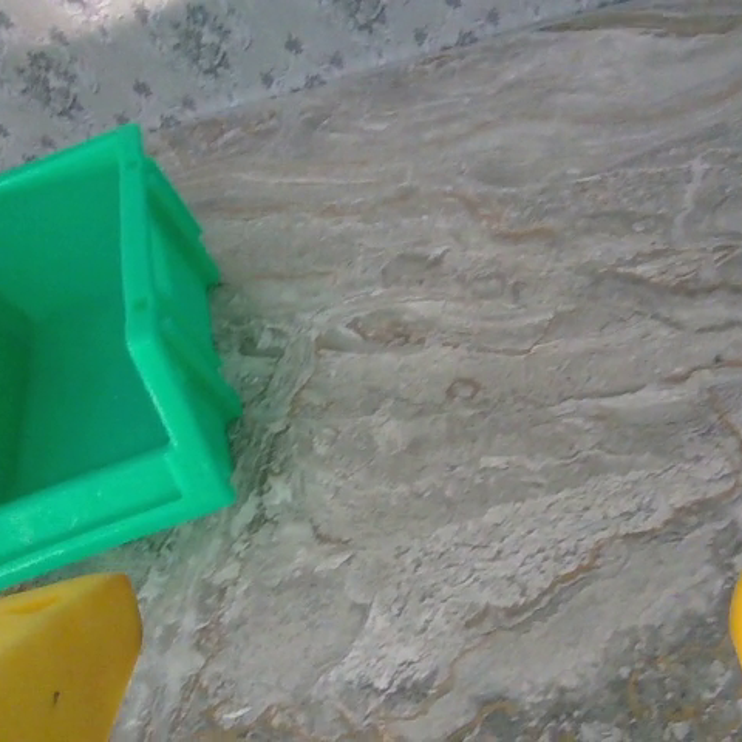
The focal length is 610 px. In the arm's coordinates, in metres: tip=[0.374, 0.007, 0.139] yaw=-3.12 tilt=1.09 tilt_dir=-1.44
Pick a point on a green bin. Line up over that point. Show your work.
Green bin: at (85, 405)
Going straight down, the gripper lands at: (519, 705)
Offset right in the picture ≈ -0.194 m
Offset up in the picture ≈ 0.135 m
Picture right, in the arm's axes = (cos(yaw), sin(yaw)) = (cos(-3.12), sin(-3.12)) = (-1.000, -0.022)
Picture up, in the arm's axes = (-sin(yaw), cos(yaw)) = (0.022, -1.000)
Move = offset right * picture right + offset up * picture up = -0.194 * (-1.000, -0.022) + 0.135 * (0.022, -1.000) = (0.197, -0.131) m
New position = tip + move = (0.374, 0.007) + (0.197, -0.131) = (0.571, -0.124) m
Length of the move = sqrt(0.197^2 + (-0.131)^2) = 0.237 m
Lined up before the move (within 0.02 m)? 0.237 >= 0.02, so no
